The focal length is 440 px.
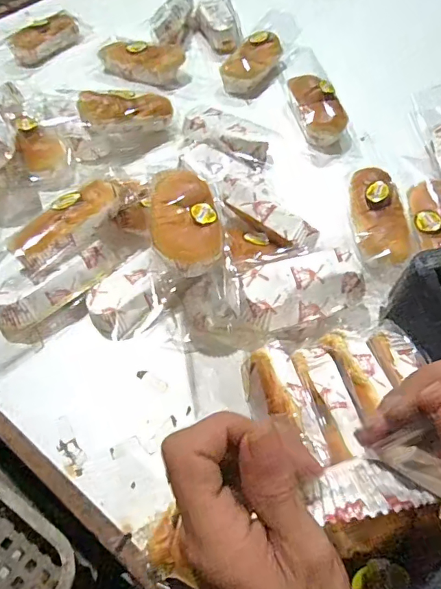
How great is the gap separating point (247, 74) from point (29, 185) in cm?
40.8

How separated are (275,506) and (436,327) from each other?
12.77 inches

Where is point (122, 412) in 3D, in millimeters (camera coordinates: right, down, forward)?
(-104, 125, 470)

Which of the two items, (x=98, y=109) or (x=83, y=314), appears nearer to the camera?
(x=83, y=314)

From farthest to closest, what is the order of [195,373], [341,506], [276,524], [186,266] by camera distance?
[195,373]
[186,266]
[341,506]
[276,524]

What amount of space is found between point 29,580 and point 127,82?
2.585 feet

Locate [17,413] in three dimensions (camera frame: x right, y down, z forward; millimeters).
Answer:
(-214, 126, 468)

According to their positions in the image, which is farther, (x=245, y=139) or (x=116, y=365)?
(x=245, y=139)

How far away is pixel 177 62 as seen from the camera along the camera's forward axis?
79.0 cm

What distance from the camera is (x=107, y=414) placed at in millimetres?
468

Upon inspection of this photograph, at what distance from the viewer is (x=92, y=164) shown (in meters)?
0.674

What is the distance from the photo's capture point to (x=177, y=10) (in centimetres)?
82.9

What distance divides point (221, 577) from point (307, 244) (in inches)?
16.21

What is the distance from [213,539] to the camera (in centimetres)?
16.6

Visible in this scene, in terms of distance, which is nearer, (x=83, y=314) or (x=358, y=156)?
(x=83, y=314)

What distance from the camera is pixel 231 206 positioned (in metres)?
0.538

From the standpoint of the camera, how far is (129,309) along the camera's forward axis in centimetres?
49.9

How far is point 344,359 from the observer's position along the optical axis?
43.7 cm

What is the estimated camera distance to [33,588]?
540mm

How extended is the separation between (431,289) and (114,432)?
1.152 ft

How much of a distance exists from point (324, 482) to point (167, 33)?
845 mm

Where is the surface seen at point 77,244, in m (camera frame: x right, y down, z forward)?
(-0.170, -0.060, 0.526)

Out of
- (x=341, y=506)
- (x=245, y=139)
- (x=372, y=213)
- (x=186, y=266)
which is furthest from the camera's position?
(x=245, y=139)
